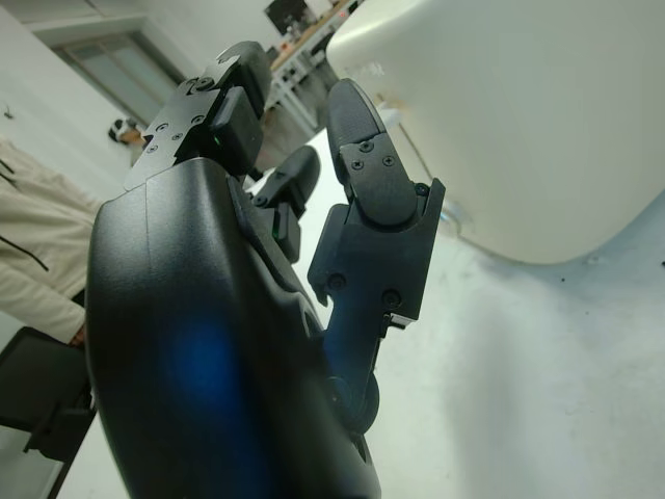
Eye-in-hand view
Question: If I'm looking through this camera, how far away is the spot at pixel (x=623, y=325)? No need to be exact. Tell me briefly.
Answer: It's about 15cm away.

Question: If I'm looking through this camera, how far away is the spot at pixel (x=520, y=366)? No need to be exact. Tell me briefly.
Answer: It's about 17cm away.

Question: If I'm looking through this camera, how far away is the spot at pixel (x=503, y=289)? No need to be exact. Tell me briefly.
Answer: It's about 20cm away.

